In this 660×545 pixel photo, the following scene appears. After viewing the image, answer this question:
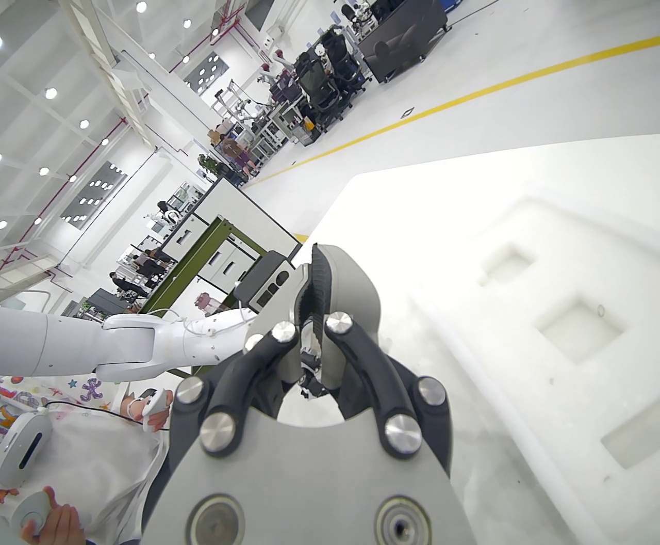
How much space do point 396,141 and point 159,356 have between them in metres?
2.39

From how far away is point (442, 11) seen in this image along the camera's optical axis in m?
2.89

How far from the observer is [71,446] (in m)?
0.49

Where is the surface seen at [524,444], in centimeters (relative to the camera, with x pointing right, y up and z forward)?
(15.6, -13.8, 17.1)

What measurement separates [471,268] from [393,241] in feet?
0.61

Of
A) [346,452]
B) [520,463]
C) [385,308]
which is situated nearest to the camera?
[346,452]

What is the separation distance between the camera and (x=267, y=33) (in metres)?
5.61

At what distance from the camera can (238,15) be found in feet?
18.31

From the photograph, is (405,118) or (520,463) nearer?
(520,463)

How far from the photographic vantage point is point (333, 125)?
13.959ft

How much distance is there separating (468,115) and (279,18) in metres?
6.24

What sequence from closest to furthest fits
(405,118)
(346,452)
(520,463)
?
(346,452)
(520,463)
(405,118)

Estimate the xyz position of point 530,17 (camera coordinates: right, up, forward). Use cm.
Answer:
(173.7, 201.9, 174.1)

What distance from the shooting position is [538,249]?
24.6 cm

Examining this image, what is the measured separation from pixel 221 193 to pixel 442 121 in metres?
1.77

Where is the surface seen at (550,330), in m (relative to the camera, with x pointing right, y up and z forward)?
(0.209, -0.062, 0.209)

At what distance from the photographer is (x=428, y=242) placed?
0.40 meters

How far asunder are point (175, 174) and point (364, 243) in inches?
272.53

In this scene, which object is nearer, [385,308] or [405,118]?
[385,308]

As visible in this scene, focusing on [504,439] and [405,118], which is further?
[405,118]

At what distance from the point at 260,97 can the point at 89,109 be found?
3652 mm

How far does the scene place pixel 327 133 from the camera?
166.74 inches

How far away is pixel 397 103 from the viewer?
274.7cm
